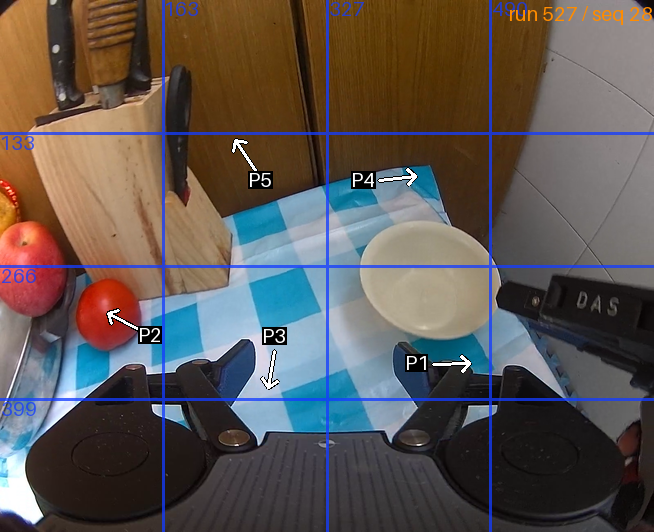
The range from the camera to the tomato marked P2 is 226mm.
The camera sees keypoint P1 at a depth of 226mm.
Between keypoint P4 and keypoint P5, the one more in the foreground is keypoint P5.
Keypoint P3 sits 229mm from the camera.
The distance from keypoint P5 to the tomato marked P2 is 212mm.
